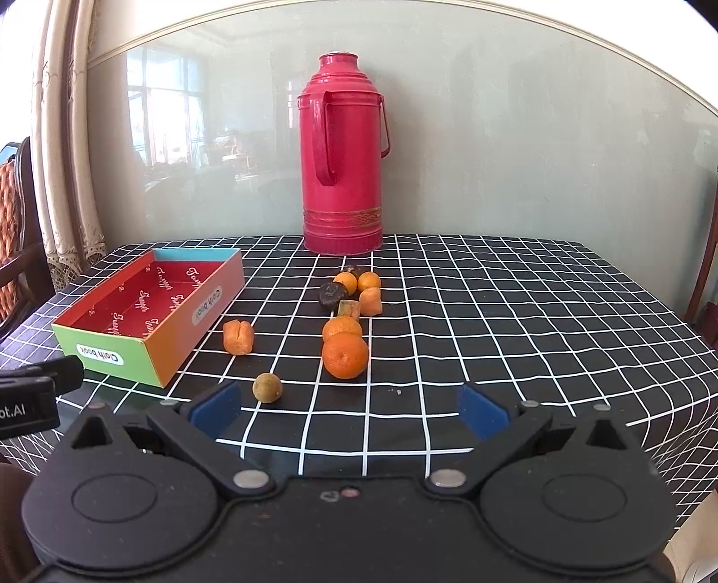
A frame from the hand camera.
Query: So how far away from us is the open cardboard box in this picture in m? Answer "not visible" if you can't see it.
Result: The open cardboard box sits about 0.259 m away.
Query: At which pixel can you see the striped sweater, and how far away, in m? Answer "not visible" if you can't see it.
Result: not visible
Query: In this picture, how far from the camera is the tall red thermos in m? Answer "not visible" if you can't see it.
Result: The tall red thermos sits about 0.486 m away.
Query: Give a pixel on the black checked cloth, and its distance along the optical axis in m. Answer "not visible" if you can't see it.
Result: 516,314, 0.382 m
